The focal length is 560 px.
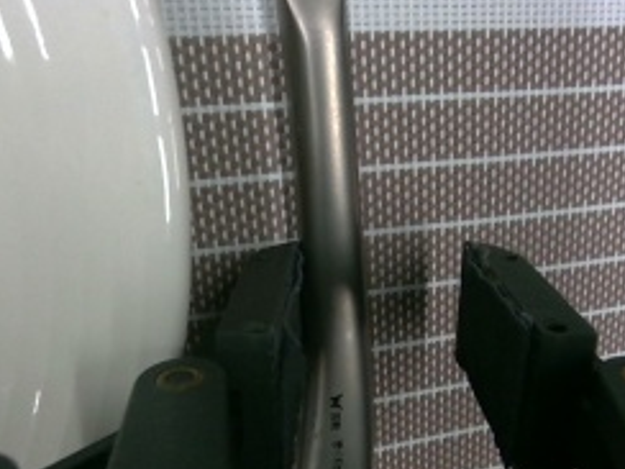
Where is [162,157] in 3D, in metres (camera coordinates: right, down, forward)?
(-0.026, -0.013, 0.099)

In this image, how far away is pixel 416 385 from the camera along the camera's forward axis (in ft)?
0.401

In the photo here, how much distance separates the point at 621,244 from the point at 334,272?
0.070 metres

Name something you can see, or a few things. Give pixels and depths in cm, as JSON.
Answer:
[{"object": "striped mat", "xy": [623, 142], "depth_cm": 11.9}, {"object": "knife", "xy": [326, 267], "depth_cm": 10.4}]

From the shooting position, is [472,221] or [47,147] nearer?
[47,147]

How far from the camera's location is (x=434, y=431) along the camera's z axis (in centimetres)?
12.7

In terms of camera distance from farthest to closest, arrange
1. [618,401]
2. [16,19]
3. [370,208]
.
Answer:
[370,208] > [16,19] > [618,401]

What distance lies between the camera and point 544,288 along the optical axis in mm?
79

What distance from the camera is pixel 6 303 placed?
99 mm

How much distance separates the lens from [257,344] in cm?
6.8

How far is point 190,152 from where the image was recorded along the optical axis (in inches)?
3.94

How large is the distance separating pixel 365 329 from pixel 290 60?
54 millimetres

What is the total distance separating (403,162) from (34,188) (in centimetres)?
6.6

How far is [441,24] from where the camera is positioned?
0.104 meters

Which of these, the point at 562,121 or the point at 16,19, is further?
the point at 562,121

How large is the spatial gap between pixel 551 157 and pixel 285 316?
0.242 ft

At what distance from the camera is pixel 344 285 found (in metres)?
0.107

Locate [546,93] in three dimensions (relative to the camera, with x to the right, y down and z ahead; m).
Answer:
(0.048, -0.029, 0.112)
